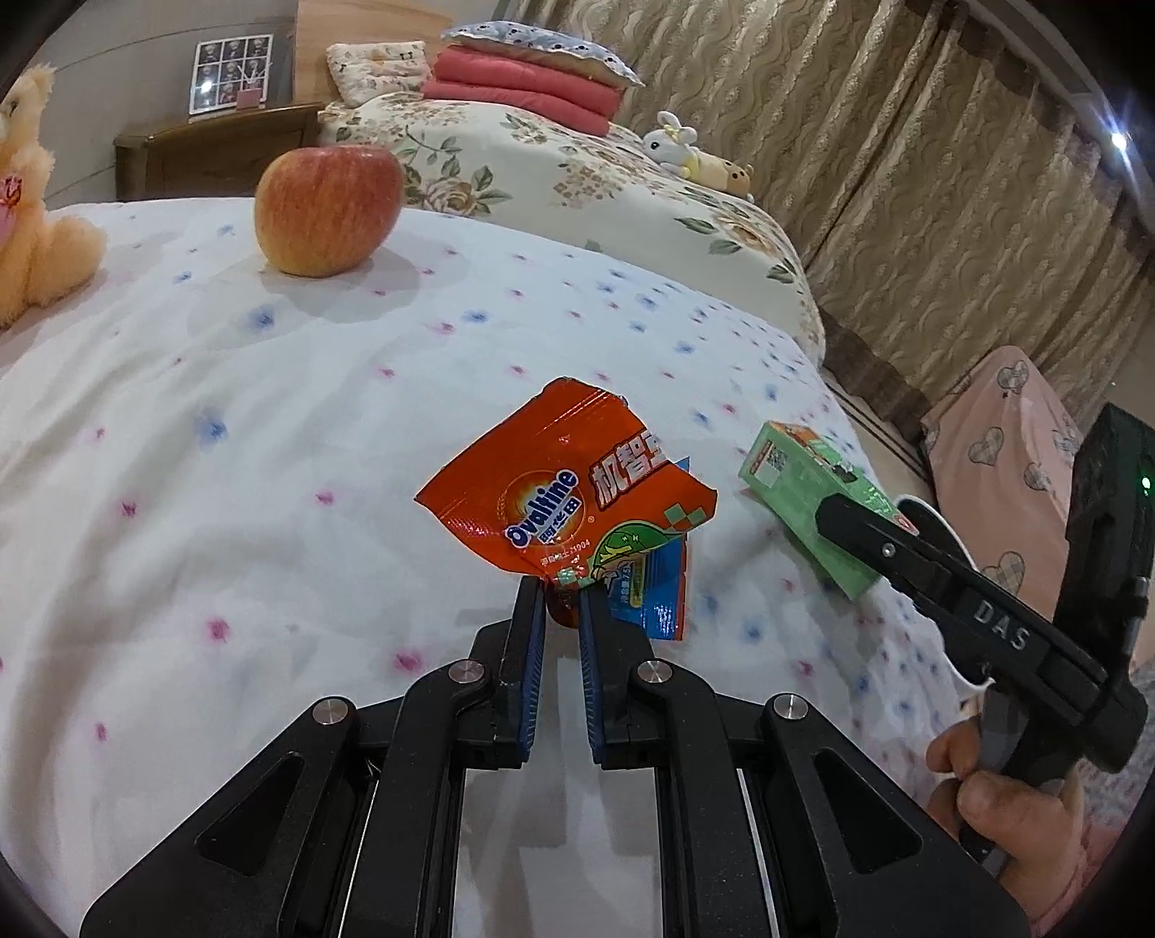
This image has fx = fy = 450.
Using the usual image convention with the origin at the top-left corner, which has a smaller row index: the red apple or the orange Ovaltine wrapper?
The red apple

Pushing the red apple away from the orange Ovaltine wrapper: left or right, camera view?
Left

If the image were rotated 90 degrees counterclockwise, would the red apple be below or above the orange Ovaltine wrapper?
Below

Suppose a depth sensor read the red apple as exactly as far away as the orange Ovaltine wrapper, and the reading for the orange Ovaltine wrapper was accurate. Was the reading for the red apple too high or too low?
Too low

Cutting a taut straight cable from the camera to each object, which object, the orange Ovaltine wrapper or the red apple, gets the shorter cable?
The orange Ovaltine wrapper

